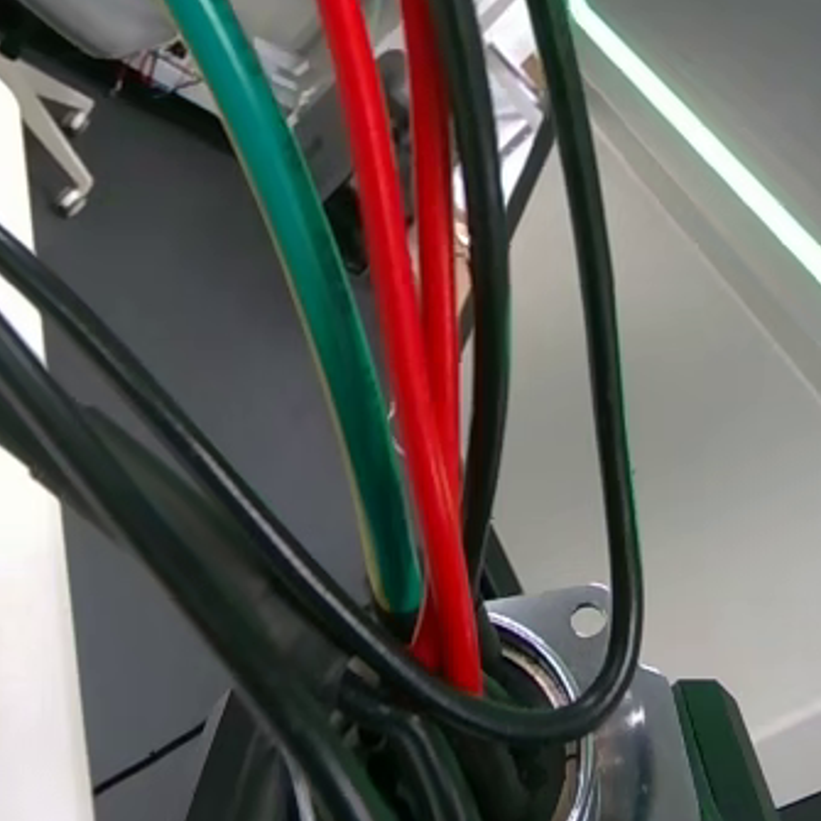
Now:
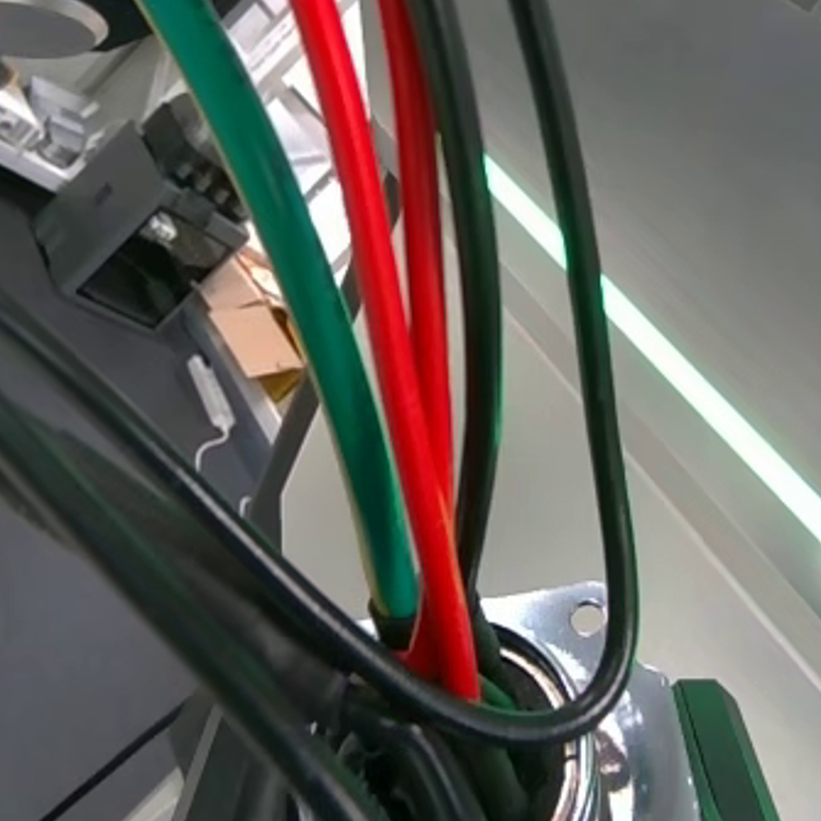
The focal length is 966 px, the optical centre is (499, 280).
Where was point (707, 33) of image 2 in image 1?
out of view
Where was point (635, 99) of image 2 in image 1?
[763, 2]
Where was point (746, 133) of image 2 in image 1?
out of view
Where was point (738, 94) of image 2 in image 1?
out of view
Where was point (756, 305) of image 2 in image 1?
out of view
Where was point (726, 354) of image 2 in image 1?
out of view
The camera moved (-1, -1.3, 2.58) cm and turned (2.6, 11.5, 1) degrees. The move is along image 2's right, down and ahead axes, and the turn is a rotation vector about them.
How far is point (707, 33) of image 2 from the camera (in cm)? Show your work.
Same point in image 1: out of view, so can't triangulate
Depth ≈ 13.6 cm
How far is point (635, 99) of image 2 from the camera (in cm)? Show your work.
Same point in image 1: (763, 2)
Lens distortion: small
Corrected for the turn = (763, 2) rotated by (-2.6, -11.5, -1) degrees = (557, 55)
Parallax in x = 557 - 635 = -78 px
Pixels from centre = 557 - 499 = 58 px
Depth = (focal length * move right - pixels from centre * move ahead) / parallax = (966 * (-1) - 58 * 2.58) / (-78) = (-966 - 149.64) / (-78) = -1115.64 / (-78) = 14.3 cm
